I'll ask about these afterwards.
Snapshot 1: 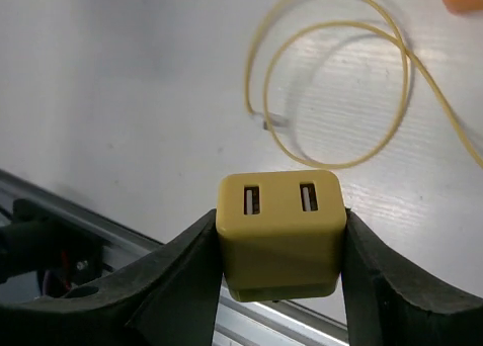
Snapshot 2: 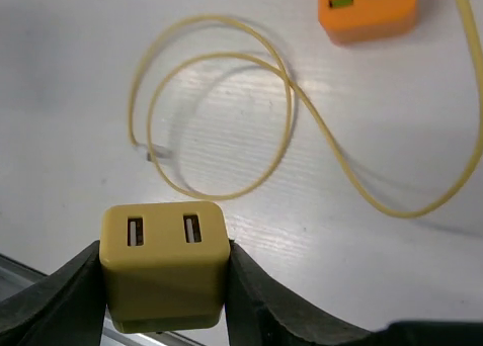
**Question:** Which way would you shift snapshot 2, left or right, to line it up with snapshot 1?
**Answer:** right

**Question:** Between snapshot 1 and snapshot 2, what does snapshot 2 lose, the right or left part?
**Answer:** left

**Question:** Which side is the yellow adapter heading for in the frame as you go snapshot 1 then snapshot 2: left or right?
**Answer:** left

